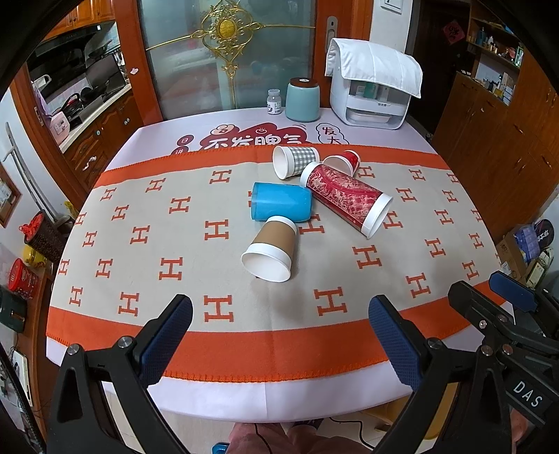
(1) In this picture, how far from the camera is the spot at (141, 110)? Answer in inches. Just the number.
Solution: 26.2
(2) For this image, is the spot at (335, 265) less than 30 inches away from the camera?
Solution: yes
(3) Checking: how far is the spot at (435, 94) from my camera right now? Answer in inches. Just the number.
Solution: 76.0
(4) Of the spot at (165, 76) and the spot at (433, 184), which one is farther from the camera?
Solution: spot at (165, 76)
(5) which is deeper the spot at (265, 83) or the spot at (368, 88)
Solution: spot at (265, 83)
